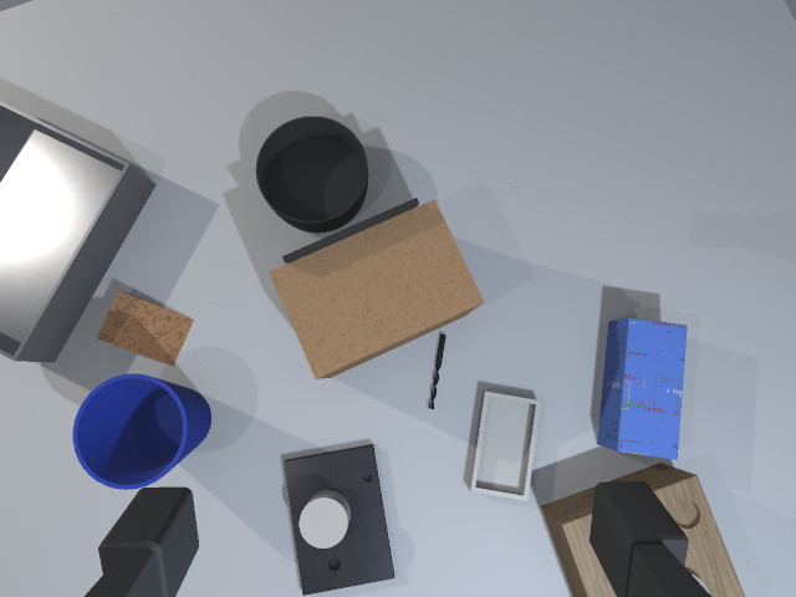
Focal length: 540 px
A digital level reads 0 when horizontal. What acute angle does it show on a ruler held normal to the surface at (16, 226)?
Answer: 90°
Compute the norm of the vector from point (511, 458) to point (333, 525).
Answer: 0.15 meters
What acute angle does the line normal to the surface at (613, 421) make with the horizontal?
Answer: 1°
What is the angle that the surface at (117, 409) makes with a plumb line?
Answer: 8°
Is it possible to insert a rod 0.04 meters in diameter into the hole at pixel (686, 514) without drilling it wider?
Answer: no
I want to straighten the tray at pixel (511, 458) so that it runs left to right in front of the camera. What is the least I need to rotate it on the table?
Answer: 80°
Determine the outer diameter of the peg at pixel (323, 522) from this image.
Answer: 0.04 meters
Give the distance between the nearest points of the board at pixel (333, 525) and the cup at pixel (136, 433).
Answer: 0.07 meters
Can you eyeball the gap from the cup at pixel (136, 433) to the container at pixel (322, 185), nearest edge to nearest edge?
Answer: 0.15 meters
